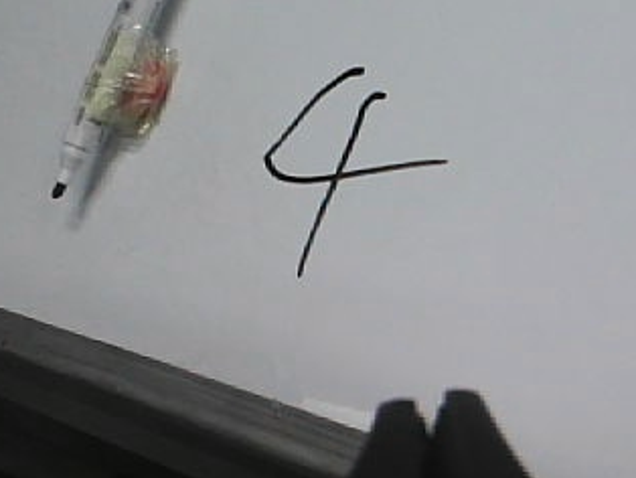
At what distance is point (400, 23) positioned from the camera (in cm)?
39.8

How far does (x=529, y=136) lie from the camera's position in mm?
345

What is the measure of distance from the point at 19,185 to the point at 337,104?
0.20 metres

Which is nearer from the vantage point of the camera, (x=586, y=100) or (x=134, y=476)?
(x=586, y=100)

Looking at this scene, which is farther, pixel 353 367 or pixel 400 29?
pixel 400 29

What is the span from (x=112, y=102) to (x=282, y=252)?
0.412ft

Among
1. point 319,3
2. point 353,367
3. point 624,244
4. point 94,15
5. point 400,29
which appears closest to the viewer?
point 624,244

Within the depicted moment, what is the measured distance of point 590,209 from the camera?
0.32m

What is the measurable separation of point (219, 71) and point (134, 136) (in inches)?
2.16

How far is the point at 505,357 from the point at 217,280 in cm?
14.0

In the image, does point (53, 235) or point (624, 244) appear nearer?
point (624, 244)

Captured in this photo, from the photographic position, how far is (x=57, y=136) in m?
0.52

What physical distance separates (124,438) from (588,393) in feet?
0.73

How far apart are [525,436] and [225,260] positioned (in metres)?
0.16

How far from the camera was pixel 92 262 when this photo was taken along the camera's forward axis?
472 millimetres

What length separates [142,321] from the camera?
1.443 ft

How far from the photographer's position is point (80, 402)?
456 mm

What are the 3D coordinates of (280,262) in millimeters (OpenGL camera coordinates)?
(-15, -9, -401)

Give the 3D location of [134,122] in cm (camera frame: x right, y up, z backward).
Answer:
(-8.5, 5.5, -47.7)

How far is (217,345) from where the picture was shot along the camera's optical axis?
0.41 metres

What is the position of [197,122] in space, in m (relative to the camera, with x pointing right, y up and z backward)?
(-0.054, 0.053, -0.456)

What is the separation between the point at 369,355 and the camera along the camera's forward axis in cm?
36.2

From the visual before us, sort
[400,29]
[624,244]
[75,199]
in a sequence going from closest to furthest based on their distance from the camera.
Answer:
[624,244] → [400,29] → [75,199]
